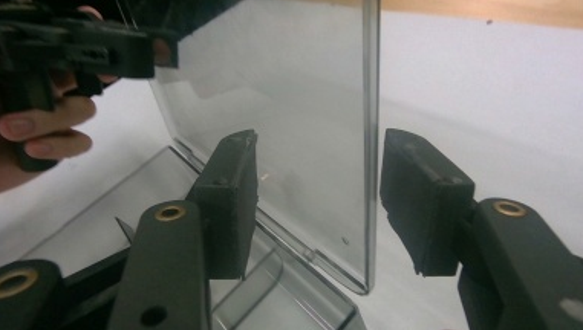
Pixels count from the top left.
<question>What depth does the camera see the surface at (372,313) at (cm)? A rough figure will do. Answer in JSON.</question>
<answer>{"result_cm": 17}</answer>
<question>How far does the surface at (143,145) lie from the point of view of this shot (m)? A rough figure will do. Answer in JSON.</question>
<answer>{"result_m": 0.34}</answer>
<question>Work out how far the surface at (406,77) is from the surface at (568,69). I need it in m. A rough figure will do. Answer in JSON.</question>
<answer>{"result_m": 0.11}</answer>
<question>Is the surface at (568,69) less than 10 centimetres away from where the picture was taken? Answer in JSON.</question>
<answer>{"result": false}</answer>
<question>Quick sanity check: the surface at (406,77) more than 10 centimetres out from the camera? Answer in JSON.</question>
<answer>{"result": true}</answer>
